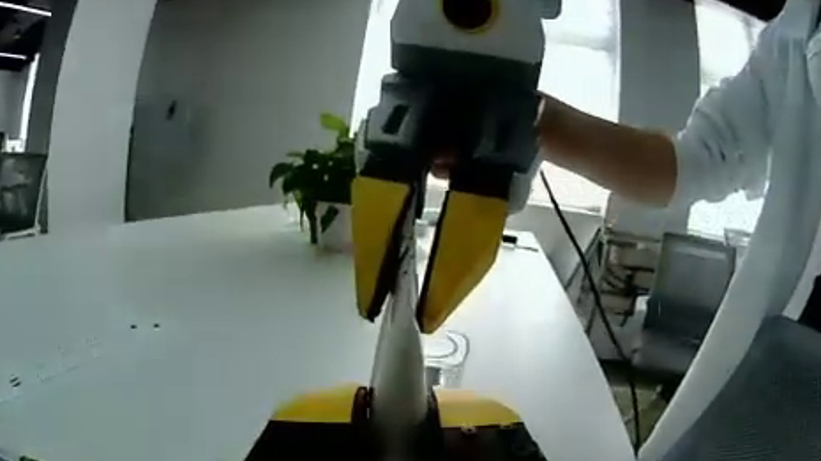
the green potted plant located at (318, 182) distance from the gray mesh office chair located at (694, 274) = 179 cm
